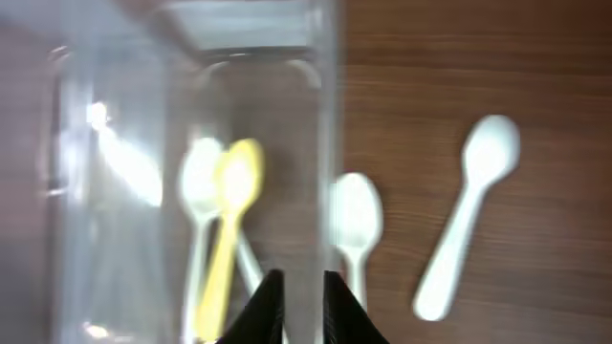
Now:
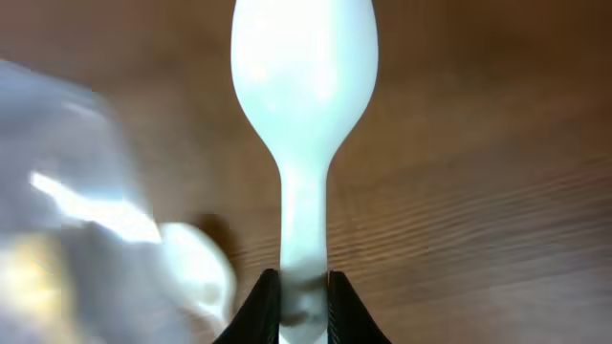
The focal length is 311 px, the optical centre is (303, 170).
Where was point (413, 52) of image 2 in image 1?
[572, 126]
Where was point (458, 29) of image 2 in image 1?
[610, 122]
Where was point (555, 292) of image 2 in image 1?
out of view
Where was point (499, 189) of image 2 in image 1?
[606, 242]
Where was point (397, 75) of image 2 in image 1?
[555, 138]
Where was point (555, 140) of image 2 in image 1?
out of view
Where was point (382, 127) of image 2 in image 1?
[532, 168]
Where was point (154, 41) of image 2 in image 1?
[392, 55]
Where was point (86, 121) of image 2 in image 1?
[321, 89]
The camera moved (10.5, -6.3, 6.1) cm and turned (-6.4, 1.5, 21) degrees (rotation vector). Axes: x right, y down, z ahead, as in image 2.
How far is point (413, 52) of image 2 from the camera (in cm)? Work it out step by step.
Match in image 1: (572, 126)
Lens distortion: small
Without the rotation = (572, 126) rotated by (6.4, -1.5, -21) degrees = (528, -3)
Shift in x = 528 - 413 = 115 px
Pixels from centre = 528 - 303 = 225 px
Depth = (focal length · move right - pixels from centre · move ahead) / shift = (311 · 10.5 - 225 · 6.1) / 115 = (3265.5 - 1372.5) / 115 = 1893 / 115 = 16.5 cm
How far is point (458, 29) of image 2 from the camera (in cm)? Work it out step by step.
Match in image 1: (610, 122)
Lens distortion: small
Without the rotation = (610, 122) rotated by (6.4, -1.5, -21) degrees = (563, -21)
Shift in x = 563 - 458 = 105 px
Pixels from centre = 563 - 303 = 260 px
Depth = (focal length · move right - pixels from centre · move ahead) / shift = (311 · 10.5 - 260 · 6.1) / 105 = (3265.5 - 1586) / 105 = 1679.5 / 105 = 16.0 cm
